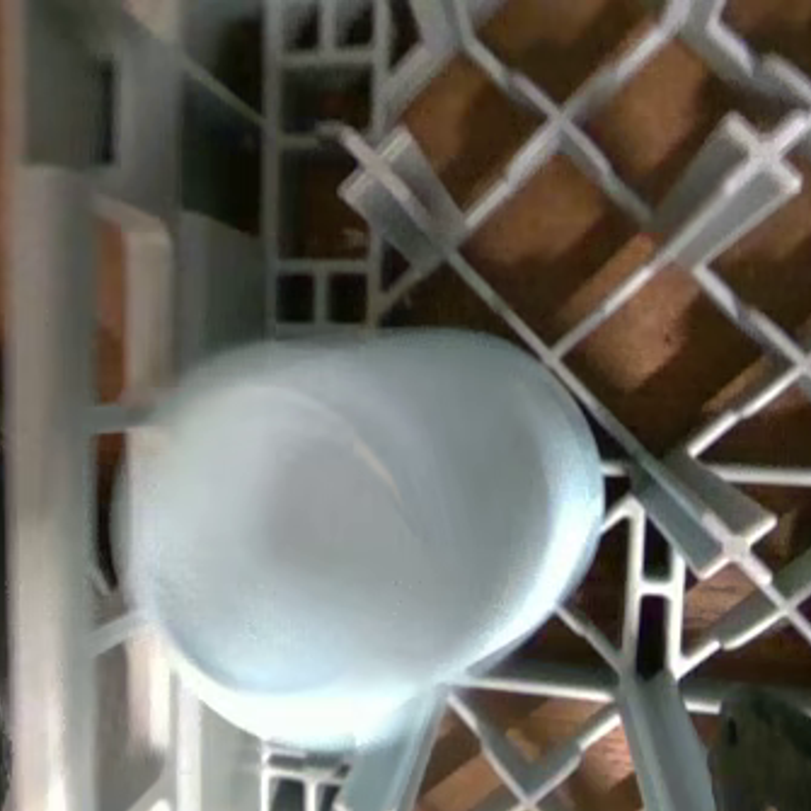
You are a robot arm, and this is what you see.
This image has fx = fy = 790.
Query: tcp to the white cup @ (361, 509) along the approach axis, how far
Result: 2.2 cm
Query: The white cup @ (361, 509) relative to the end effector axis, up/down, as seen from the wrist camera?
Result: Up: 1.7 cm
Query: Tell me the sideways offset of the white cup @ (361, 509) relative to the end effector.
Result: Right: 0.2 cm
